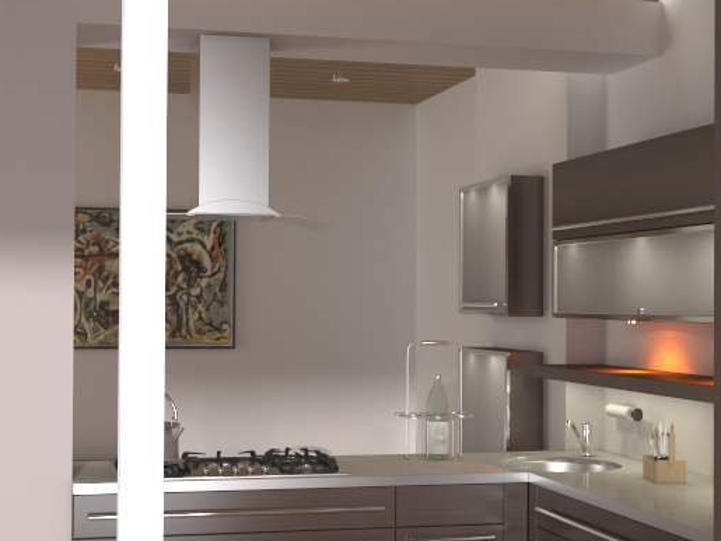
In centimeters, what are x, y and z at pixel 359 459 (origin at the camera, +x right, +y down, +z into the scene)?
(-1, 72, 475)

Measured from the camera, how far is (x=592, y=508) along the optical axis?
12.9 feet

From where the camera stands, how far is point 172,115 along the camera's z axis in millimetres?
7136

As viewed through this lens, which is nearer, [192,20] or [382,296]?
[192,20]

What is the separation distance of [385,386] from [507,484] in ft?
10.0

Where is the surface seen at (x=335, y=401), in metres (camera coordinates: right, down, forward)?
(-0.15, 0.78, 7.36)

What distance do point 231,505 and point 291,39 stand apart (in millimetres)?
1633

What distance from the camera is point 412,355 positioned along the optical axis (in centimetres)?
749

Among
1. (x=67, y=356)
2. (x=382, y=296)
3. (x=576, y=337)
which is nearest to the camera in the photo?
(x=67, y=356)

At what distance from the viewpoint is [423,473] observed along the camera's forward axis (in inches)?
172

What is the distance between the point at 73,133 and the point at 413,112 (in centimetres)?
368

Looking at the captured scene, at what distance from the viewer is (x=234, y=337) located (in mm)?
7179

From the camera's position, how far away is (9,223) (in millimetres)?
4046

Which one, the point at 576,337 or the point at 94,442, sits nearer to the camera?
the point at 576,337

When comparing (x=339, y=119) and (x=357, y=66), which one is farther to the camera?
(x=339, y=119)

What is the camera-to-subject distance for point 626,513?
147 inches

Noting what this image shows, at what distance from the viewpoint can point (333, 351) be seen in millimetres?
7358

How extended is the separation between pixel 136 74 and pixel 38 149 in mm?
3437

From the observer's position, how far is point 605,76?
5.14 m

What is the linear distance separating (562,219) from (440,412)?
2.86 feet

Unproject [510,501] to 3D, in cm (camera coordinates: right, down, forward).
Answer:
(53, 82, 441)

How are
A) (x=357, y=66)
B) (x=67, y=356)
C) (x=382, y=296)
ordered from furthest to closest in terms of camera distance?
(x=382, y=296), (x=357, y=66), (x=67, y=356)

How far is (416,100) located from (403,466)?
330cm
